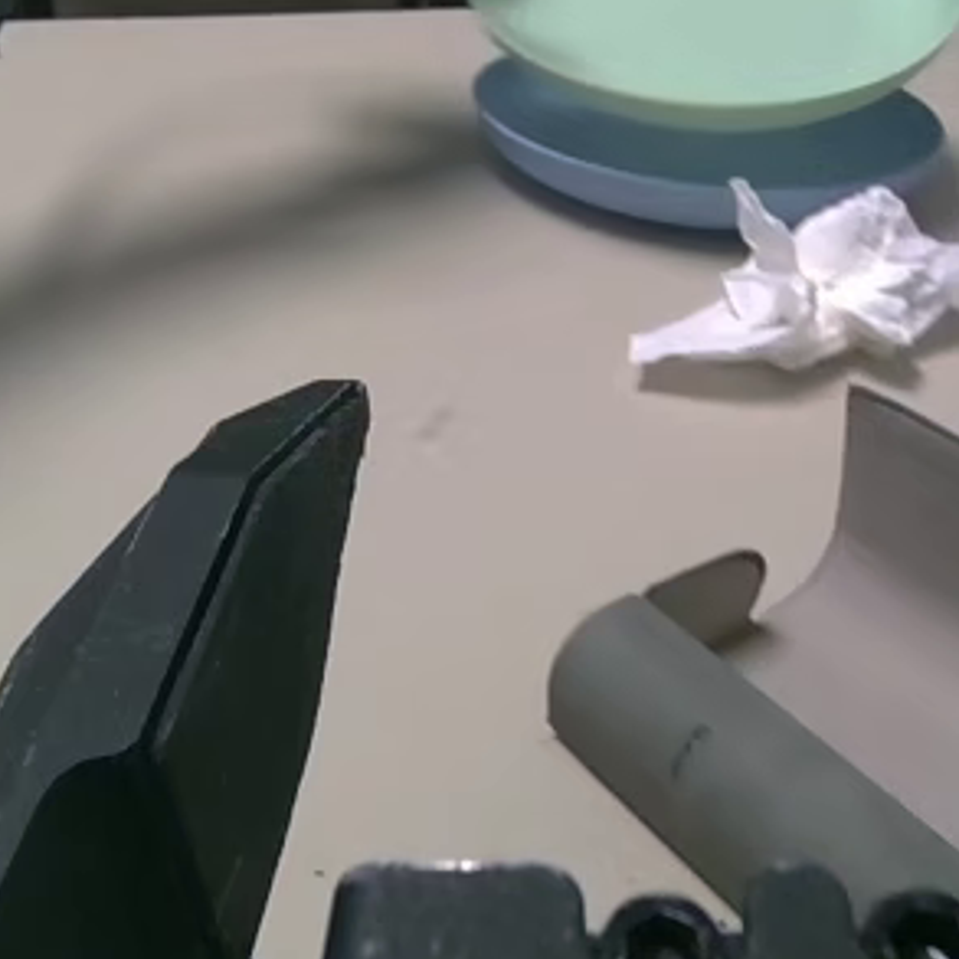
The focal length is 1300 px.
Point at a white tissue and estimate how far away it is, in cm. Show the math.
Location: (859, 279)
Edge pixels: (803, 368), (807, 221)
Span in pixels = sqrt((807 - 803)^2 + (368 - 221)^2) = 147 px
Real span: about 4.6 cm
Depth = focal length * real span / span in pixels = 1300 * 4.6 / 147 = 40.7 cm
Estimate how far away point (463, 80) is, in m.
0.606
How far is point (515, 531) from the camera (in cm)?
30.5
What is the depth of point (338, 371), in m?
0.361
